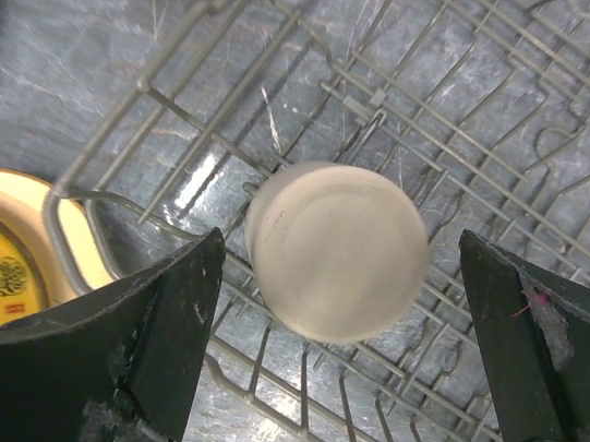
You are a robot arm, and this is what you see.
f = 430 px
Q: Answer right or left: which side of the yellow plate at <23, 192> is the gripper on in the image? Format: JSON
A: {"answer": "right"}
Q: in this photo, which way does the yellow plate at <23, 192> have to slide to end up at the beige cup: right or left? Format: JSON
A: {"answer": "right"}
Q: From where the camera sits, is the yellow plate at <23, 192> farther or closer than the beige cup? Format: JSON
A: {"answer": "farther"}
